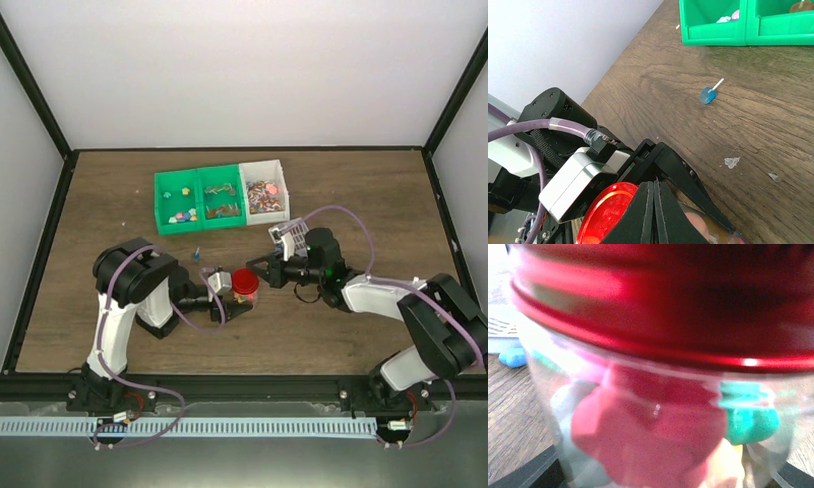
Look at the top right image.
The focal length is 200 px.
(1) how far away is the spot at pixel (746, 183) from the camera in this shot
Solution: 7.4 inches
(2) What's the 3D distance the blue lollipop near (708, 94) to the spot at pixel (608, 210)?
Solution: 7.9 inches
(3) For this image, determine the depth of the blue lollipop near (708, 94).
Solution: 10.4 inches
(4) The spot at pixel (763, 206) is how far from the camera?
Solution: 6.6 inches
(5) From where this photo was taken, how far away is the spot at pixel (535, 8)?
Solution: 20.3 inches
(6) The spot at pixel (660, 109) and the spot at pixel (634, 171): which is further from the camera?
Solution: The spot at pixel (660, 109)
